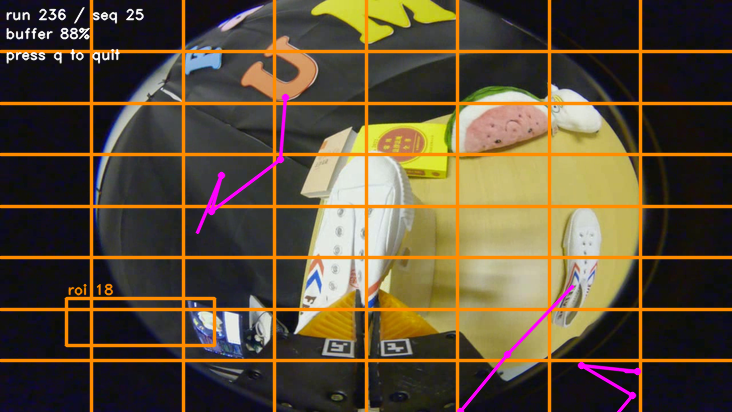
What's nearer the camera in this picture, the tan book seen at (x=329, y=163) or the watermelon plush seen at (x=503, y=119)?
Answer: It looks like the watermelon plush is nearer.
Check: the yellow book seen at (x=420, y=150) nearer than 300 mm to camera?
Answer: No.
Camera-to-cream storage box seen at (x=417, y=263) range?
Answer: Around 285 mm.
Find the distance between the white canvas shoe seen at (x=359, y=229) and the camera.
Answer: It's 136 mm away.
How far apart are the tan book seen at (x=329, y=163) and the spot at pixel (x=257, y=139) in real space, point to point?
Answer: Just about 532 mm.
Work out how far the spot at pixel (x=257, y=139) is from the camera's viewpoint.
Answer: About 722 mm.
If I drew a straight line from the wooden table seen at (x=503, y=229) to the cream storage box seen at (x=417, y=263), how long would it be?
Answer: That's roughly 193 mm.
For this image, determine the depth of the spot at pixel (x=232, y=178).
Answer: 675 mm or so.
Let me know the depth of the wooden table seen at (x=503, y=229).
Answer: Around 292 mm.
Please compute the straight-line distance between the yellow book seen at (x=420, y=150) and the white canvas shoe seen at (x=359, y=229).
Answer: 365 mm
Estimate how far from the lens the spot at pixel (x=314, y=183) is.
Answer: Maybe 545 mm.
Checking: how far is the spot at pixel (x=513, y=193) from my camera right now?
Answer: Its depth is about 303 mm.
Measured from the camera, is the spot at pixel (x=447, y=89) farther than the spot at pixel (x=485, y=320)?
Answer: Yes.
